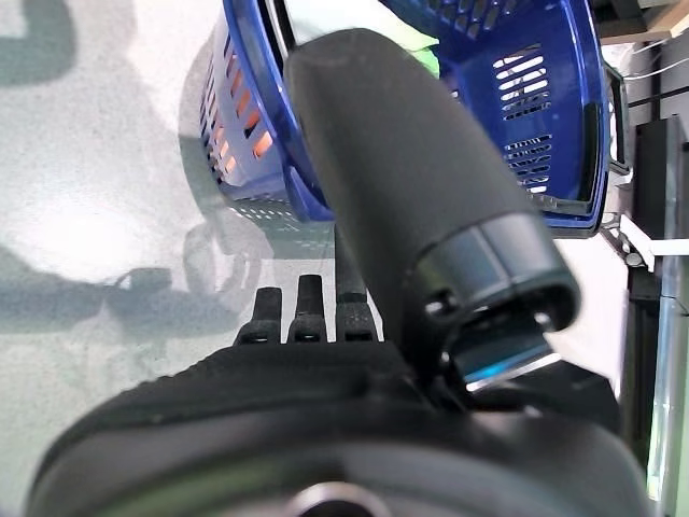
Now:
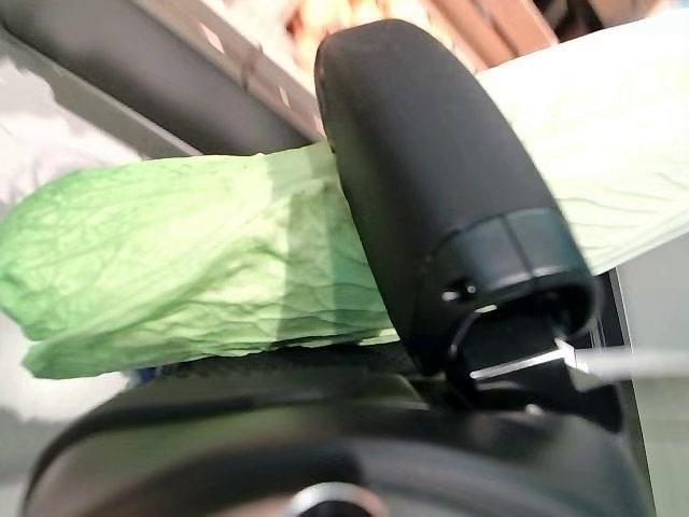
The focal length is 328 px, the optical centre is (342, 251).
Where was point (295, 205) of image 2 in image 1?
out of view
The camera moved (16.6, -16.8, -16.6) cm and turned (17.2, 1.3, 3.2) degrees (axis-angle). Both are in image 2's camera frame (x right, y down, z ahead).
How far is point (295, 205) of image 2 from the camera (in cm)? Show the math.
Match in image 1: out of view, so can't triangulate
Depth by eye ≈ 9.6 cm
